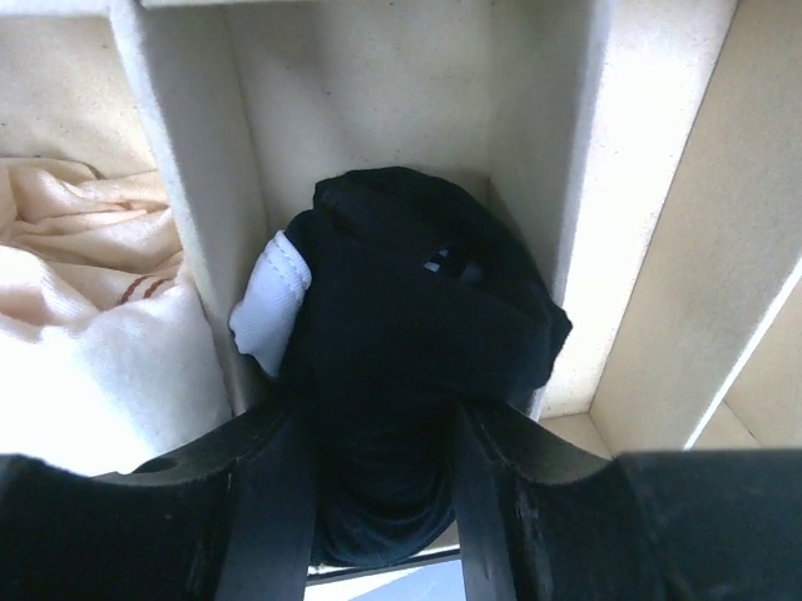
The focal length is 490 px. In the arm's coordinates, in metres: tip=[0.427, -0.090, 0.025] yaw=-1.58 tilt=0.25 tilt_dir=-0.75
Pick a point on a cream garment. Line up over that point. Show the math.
Cream garment: pixel (113, 381)
Where the gripper would land: (384, 368)
Error right in the picture: about -0.049 m
Error up in the picture: about 0.049 m (as if seen from straight overhead; perspective puts the point's pixel below the landing spot)
Picture right, in the arm's axes = (cos(yaw), sin(yaw)) = (cos(-1.58), sin(-1.58)) = (-0.009, -1.000)
Picture up, in the arm's axes = (-sin(yaw), cos(yaw)) = (1.000, -0.009)
Move = error right * picture right + error up * picture up = -0.049 * (-0.009, -1.000) + 0.049 * (1.000, -0.009) = (0.049, 0.049) m
New position = tip + move = (0.427, -0.090) + (0.049, 0.049) = (0.476, -0.041) m
Length of the move = sqrt(0.049^2 + 0.049^2) = 0.069 m
Lined up before the move (within 0.02 m)? 0.069 >= 0.02, so no
